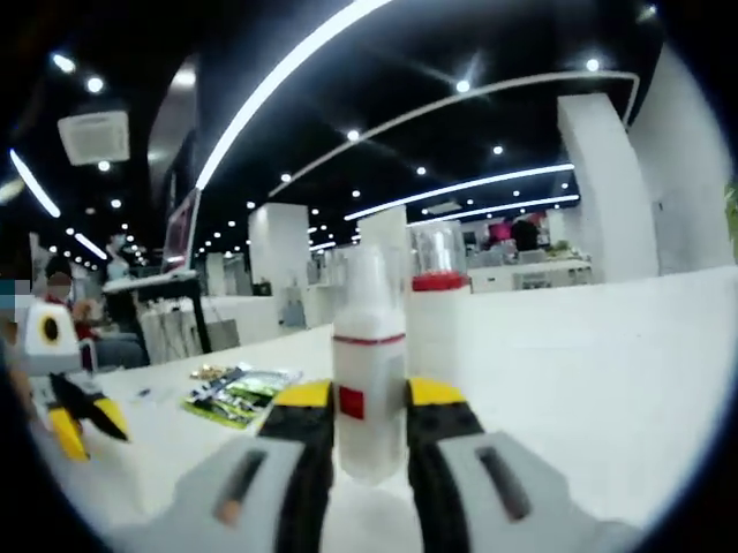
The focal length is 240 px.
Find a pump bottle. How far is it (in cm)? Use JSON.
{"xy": [369, 380], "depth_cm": 8.8}
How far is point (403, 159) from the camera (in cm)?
374.5
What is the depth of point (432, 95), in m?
2.077
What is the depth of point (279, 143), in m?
2.843
